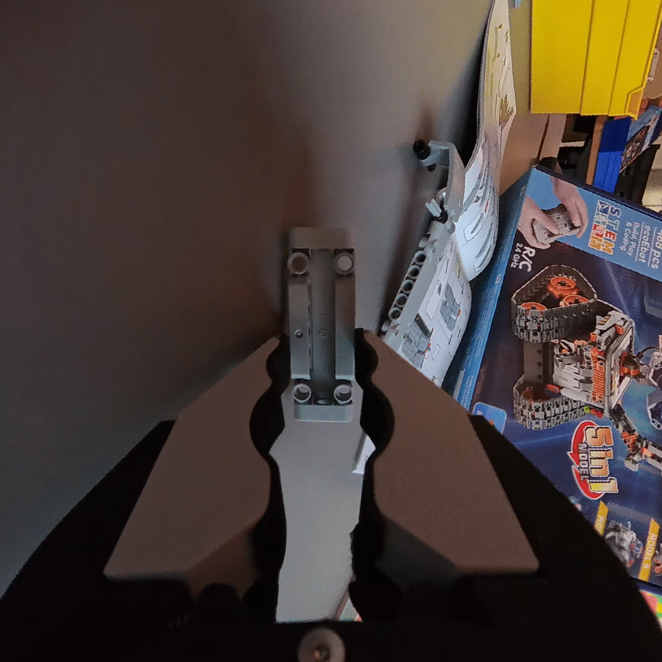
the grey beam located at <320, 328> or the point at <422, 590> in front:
The point at <422, 590>.
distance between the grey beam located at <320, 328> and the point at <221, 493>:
0.086 m.
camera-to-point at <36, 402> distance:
0.085 m.
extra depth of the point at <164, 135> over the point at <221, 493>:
0.032 m.
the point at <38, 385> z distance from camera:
0.086 m.
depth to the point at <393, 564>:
0.068 m.
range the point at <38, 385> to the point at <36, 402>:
0.004 m.
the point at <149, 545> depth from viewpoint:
0.063 m.
